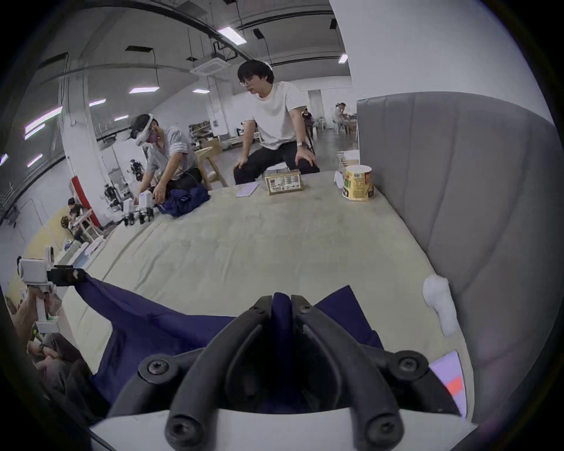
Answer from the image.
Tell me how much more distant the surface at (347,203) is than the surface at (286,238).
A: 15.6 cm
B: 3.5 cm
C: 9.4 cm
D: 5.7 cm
C
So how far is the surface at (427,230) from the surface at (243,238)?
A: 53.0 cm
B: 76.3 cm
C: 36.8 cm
A
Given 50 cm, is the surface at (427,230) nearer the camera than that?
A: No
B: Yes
B
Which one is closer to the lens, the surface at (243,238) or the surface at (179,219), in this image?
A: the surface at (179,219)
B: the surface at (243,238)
B
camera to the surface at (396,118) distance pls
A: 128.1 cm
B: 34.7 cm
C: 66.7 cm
B
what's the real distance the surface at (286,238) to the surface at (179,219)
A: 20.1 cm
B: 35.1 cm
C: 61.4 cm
C
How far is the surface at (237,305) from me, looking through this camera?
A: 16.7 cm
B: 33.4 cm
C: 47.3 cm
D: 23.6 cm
B
